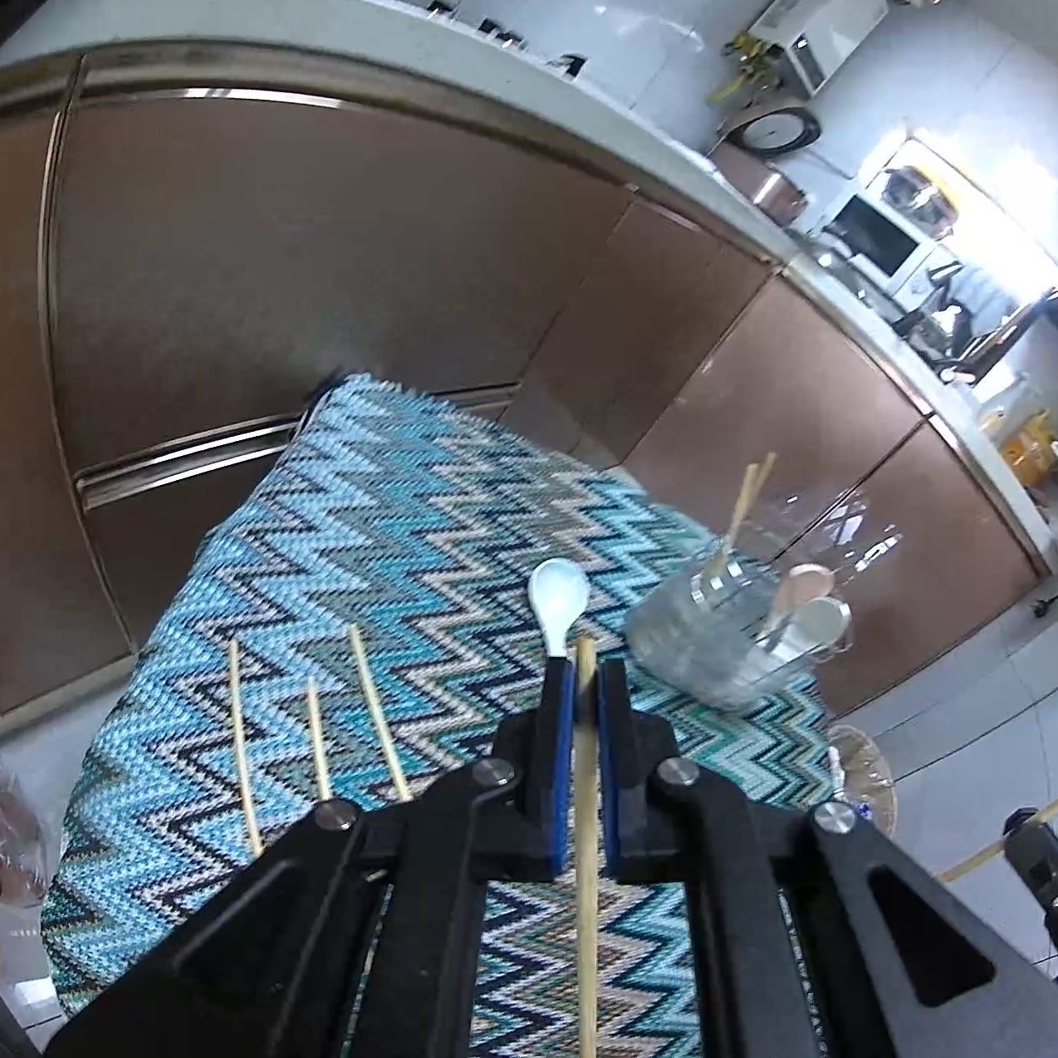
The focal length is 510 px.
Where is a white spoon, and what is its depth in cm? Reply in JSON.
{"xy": [559, 587], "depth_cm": 40.7}
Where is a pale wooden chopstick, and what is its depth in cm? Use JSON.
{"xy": [355, 639], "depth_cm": 30.3}
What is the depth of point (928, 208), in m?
1.047
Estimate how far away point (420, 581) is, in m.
0.362
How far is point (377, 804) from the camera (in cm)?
24.8
